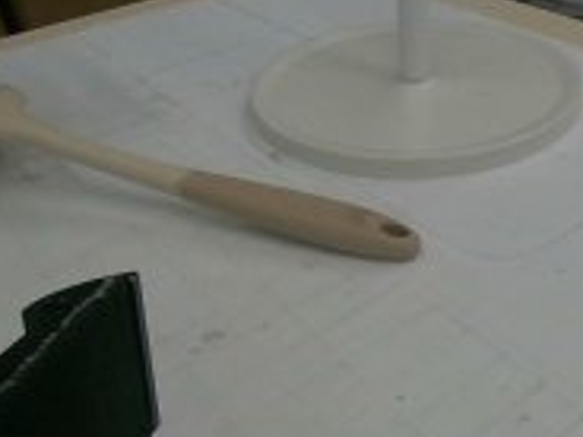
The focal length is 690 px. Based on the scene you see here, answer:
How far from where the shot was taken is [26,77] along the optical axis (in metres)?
0.542

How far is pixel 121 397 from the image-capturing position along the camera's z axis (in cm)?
8.5

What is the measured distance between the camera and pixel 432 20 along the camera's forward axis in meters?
0.520

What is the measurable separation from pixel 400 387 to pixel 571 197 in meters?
0.149

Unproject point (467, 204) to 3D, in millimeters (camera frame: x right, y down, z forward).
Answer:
(88, -7, 336)

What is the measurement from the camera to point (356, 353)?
0.263 meters

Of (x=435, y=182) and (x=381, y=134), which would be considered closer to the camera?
(x=435, y=182)

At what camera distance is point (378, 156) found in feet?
1.199

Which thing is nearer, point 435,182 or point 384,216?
point 384,216

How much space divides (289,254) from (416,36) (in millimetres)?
179

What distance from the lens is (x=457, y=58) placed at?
457 mm

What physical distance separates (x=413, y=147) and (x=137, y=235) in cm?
14.8

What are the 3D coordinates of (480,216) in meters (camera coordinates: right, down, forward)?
(0.092, -0.001, 0.326)

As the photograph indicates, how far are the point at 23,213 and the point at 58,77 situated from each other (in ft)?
0.605

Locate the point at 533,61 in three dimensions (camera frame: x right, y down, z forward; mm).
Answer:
(159, -103, 440)

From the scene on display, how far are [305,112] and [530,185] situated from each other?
0.469ft

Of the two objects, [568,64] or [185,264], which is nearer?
[185,264]

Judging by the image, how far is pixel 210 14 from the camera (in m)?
0.617

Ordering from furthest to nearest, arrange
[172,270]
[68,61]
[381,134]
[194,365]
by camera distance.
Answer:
[68,61]
[381,134]
[172,270]
[194,365]

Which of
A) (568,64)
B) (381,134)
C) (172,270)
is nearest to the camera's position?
(172,270)

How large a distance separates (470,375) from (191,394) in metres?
0.103

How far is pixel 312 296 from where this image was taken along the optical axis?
0.969ft

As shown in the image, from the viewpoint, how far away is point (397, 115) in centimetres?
40.2
